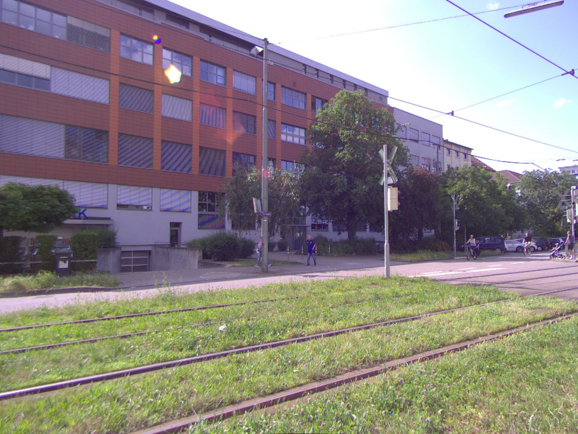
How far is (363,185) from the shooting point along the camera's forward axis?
26.0 meters

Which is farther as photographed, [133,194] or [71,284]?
[133,194]

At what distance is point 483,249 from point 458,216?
12.1ft

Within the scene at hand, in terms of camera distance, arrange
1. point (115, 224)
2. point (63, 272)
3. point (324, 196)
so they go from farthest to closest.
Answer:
point (115, 224) > point (324, 196) > point (63, 272)

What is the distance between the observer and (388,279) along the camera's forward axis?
36.5 feet

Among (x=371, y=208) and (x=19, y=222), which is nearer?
(x=19, y=222)

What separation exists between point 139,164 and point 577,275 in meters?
31.2

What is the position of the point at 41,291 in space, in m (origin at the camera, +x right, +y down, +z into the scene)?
(-7.57, 2.20, 11.26)

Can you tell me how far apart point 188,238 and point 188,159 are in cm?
980

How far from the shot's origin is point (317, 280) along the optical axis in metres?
10.8

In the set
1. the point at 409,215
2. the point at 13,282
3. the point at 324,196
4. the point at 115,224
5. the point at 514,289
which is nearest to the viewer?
the point at 514,289

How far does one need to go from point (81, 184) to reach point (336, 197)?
20458 millimetres

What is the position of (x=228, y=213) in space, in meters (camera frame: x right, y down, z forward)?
(-3.23, -0.17, 19.36)

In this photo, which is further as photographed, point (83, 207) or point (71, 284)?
point (83, 207)

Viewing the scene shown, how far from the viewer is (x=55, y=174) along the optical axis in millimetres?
28244

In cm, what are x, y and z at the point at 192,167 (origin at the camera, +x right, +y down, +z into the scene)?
(-927, -452, 3479)

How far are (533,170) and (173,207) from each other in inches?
2424

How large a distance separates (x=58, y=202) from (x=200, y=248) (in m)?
10.7

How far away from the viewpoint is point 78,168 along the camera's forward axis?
1147 inches

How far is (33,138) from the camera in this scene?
27.6 m

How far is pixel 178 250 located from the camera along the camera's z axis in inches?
1037

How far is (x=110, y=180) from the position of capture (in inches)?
1203

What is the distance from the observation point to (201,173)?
35301 mm
